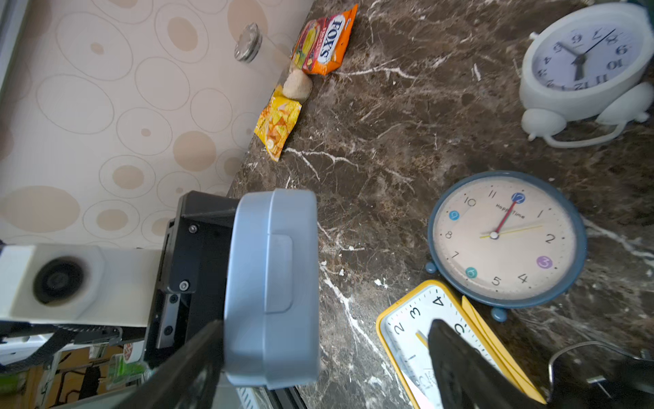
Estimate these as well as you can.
**Should a helper move the round blue-rimmed clock at (507, 232) left or right, as seen here, to put it in line with the gripper?**
Left

**In this photo, would you say the round blue-rimmed clock at (507, 232) is down or up from the white clock at (587, 58)?**
Down

**In the frame, are the gripper jaws left or right of the white clock at (587, 58)?**
Left

